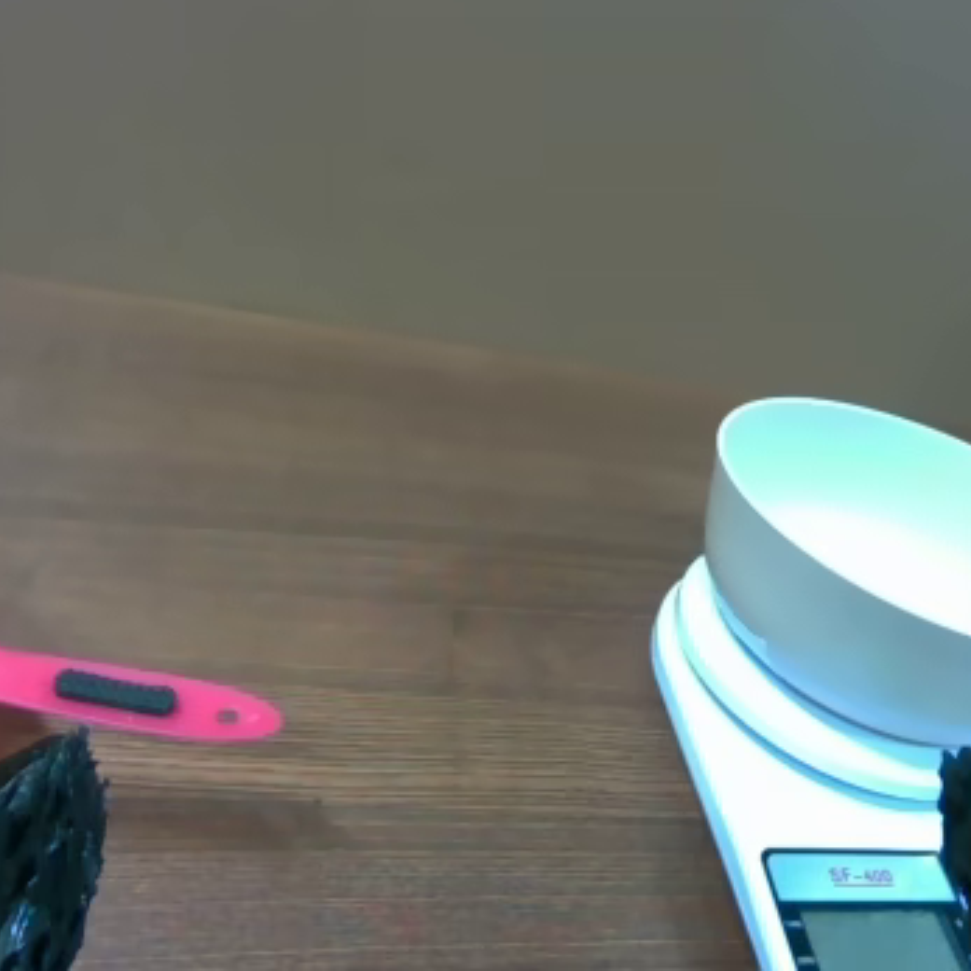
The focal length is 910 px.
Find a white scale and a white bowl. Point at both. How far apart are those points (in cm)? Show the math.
White scale: at (818, 790), depth ≈ 31.3 cm
White bowl: at (955, 583), depth ≈ 40.1 cm
Gap across the image ≈ 10.6 cm
Depth gap = 40.1 - 31.3 = 8.8 cm
Distance = √(gap across the image² + depth gap²) = √(10.6² + 8.8²) = 13.8 cm
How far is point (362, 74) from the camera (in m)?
0.533
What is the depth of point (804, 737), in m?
0.318
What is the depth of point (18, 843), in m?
0.080
